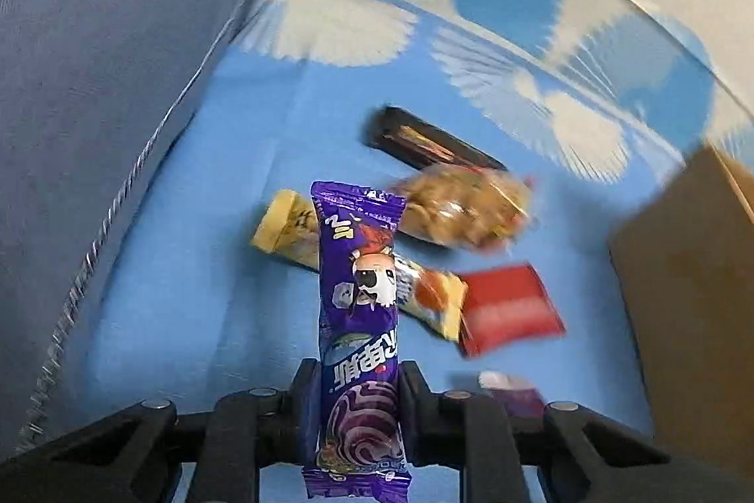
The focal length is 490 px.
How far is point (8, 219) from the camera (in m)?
0.10
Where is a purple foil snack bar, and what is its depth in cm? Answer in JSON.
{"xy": [359, 219], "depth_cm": 16.3}
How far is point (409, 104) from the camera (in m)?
0.41
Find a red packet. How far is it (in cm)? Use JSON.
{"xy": [505, 302], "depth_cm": 28.2}
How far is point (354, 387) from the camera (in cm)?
13.7
